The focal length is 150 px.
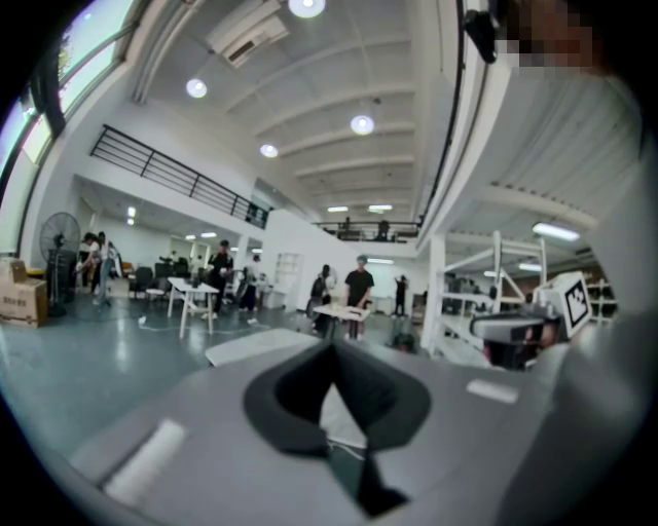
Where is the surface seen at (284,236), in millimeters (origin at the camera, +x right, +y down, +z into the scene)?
(-1562, -947, 5176)

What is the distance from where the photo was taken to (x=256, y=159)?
495.1 cm

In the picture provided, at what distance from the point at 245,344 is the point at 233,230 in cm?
489.4

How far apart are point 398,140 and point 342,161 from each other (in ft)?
7.94

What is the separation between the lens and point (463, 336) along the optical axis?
1.27m

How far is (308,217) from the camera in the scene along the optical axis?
8943 mm

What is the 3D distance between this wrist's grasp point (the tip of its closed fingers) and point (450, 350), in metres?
2.61

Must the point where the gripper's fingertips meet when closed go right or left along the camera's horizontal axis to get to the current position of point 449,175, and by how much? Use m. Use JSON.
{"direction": "right", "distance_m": 1.491}

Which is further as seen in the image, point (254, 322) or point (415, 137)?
point (415, 137)

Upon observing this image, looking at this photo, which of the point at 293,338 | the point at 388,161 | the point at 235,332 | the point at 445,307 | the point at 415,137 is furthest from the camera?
the point at 388,161

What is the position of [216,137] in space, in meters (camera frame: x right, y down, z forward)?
(-3.518, -3.967, 3.335)

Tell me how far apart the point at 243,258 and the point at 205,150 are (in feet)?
12.07

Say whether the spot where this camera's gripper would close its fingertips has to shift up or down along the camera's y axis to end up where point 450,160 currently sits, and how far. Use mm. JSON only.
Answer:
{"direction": "up", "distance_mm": 1268}

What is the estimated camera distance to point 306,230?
4949 millimetres

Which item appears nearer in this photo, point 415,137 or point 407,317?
point 415,137

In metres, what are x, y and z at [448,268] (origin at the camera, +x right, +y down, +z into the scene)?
(1.861, 0.071, 2.063)

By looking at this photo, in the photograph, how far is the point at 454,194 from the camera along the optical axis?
156.1cm

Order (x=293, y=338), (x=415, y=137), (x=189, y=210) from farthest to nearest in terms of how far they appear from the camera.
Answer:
(x=415, y=137) > (x=189, y=210) > (x=293, y=338)

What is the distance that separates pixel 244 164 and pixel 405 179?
21.697 feet

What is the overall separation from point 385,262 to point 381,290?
110.4 cm

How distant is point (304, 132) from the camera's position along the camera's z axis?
14.829 ft

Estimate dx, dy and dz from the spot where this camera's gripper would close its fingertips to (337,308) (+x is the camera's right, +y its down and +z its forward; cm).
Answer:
(11.0, 58.7, 204.8)

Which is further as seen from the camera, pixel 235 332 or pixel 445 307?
pixel 445 307

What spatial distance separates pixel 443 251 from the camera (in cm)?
270.1

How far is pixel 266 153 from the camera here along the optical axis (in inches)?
160.57

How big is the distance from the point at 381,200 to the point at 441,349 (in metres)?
8.11

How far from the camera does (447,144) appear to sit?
1.79 meters
